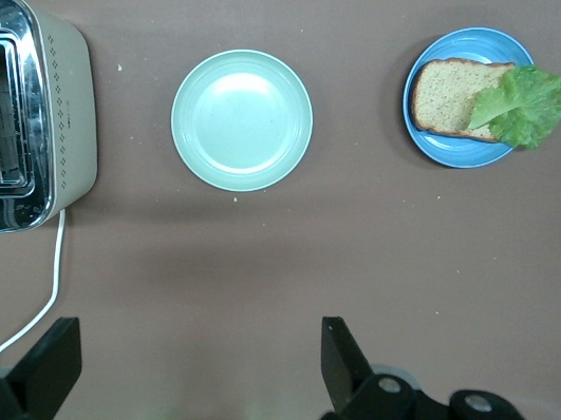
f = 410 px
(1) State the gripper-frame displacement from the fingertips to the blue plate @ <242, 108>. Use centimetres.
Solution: 2.9cm to the right, 11.6cm up and 43.4cm forward.
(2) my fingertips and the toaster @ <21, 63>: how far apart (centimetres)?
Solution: I'd put it at 34.8cm.
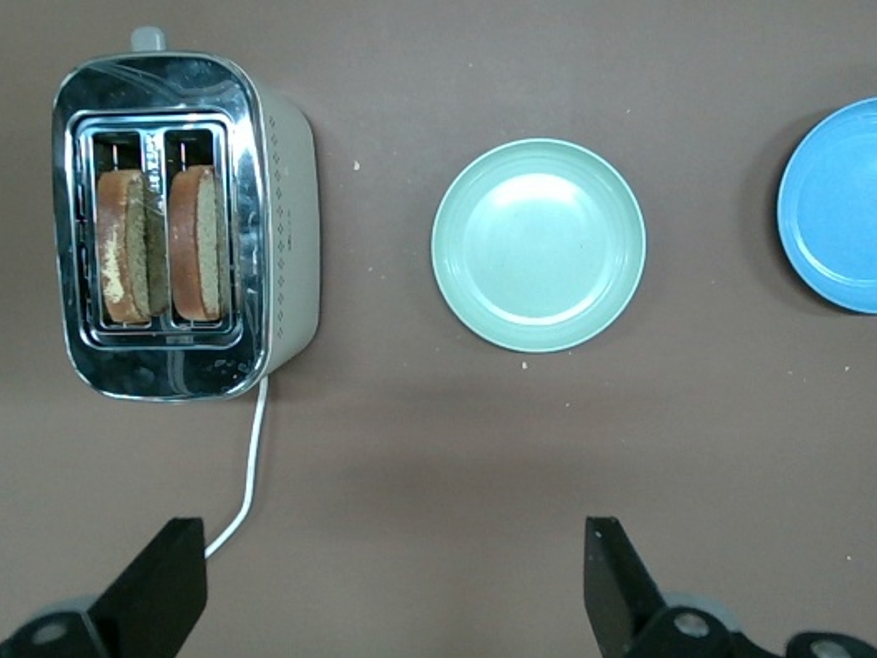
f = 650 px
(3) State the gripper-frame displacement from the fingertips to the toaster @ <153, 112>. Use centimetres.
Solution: 18.7cm to the left, 15.8cm up and 29.2cm forward.
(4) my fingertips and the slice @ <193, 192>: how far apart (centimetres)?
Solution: I'd put it at 31.9cm.
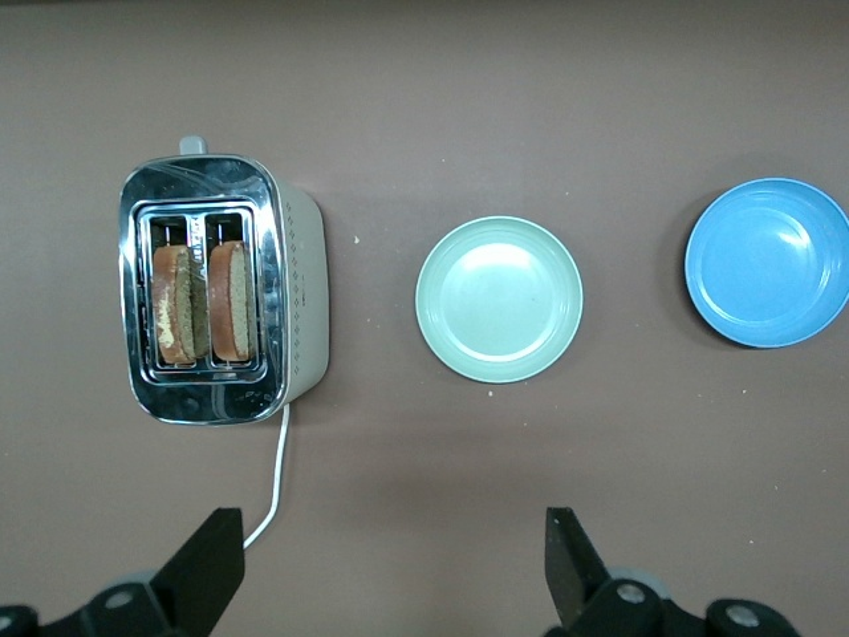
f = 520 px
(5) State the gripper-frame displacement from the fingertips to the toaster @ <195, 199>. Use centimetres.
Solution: 19.9cm to the left, 14.8cm up and 30.7cm forward.
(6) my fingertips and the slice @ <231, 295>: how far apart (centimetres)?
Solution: I'd put it at 31.8cm.
